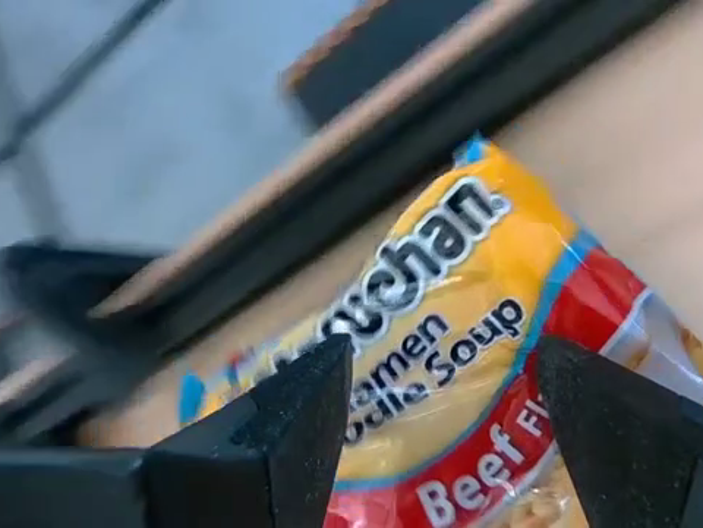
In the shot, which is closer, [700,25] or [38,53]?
[700,25]

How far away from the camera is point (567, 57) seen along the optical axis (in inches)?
4.36

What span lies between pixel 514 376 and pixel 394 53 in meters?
0.084

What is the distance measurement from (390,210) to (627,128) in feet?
0.207

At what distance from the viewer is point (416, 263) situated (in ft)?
0.347

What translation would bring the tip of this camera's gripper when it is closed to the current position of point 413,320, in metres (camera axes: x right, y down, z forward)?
(-0.007, -0.007, -0.002)

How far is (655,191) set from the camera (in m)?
0.106

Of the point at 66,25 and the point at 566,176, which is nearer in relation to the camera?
the point at 566,176

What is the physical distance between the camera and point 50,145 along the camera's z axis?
1230 mm

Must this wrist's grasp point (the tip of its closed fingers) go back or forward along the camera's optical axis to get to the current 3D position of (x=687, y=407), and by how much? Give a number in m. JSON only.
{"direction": "back", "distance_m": 0.043}

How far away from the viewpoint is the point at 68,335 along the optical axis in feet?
0.464

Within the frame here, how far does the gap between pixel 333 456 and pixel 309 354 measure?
20 mm

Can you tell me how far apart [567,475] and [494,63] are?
0.096m

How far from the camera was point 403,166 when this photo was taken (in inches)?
4.88

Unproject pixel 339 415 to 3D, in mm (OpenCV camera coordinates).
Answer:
(-2, 29, 92)

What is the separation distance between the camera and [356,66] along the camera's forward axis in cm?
12.4

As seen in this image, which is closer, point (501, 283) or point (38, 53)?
point (501, 283)

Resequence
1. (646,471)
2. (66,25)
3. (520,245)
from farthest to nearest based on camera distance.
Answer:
1. (66,25)
2. (520,245)
3. (646,471)

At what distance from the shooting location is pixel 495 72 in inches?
4.49

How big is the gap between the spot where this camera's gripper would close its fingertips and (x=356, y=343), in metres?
0.020

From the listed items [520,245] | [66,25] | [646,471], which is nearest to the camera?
[646,471]

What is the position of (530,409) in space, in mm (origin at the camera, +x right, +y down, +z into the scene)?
(38, 31, 97)

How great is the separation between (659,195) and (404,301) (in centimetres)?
6.6

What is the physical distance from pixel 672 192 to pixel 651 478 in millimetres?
73

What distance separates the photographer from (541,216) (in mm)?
96

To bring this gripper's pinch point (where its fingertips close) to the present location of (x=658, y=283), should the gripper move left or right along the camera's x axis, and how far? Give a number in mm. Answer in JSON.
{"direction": "right", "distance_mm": 51}

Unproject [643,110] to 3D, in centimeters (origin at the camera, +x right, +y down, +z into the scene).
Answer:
(7.0, -3.7, 10.7)
